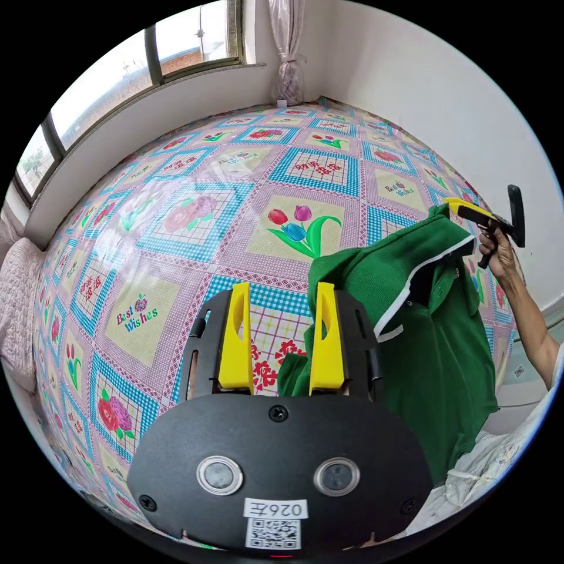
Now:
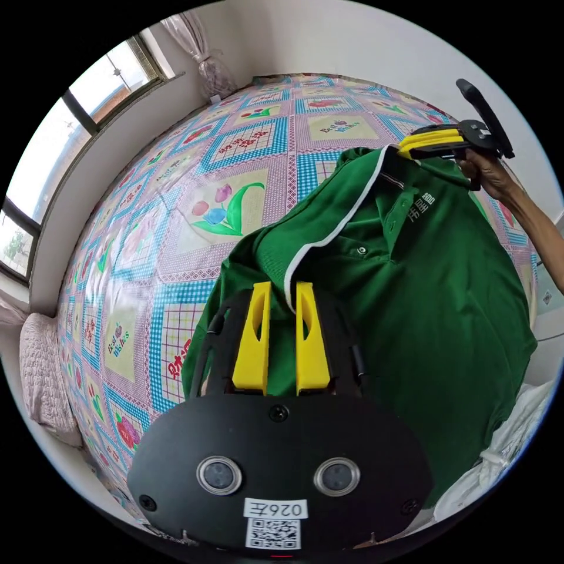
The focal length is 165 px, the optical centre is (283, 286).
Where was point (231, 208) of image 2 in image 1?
[311, 232]
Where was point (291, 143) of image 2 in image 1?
[362, 190]
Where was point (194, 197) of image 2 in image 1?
[270, 202]
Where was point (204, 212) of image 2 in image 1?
[283, 223]
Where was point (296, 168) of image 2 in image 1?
[366, 218]
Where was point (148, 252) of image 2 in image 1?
[205, 234]
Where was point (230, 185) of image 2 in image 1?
[310, 208]
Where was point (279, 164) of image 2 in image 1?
[353, 208]
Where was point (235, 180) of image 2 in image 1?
[314, 205]
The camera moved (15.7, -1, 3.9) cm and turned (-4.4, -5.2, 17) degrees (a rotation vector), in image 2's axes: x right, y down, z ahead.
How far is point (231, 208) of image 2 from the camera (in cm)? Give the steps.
Same point in image 1: (311, 232)
Lens distortion: too large to triangulate
Estimated depth: about 30.3 cm
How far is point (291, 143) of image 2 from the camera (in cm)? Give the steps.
Same point in image 1: (362, 190)
Lens distortion: too large to triangulate
Estimated depth: about 34.1 cm
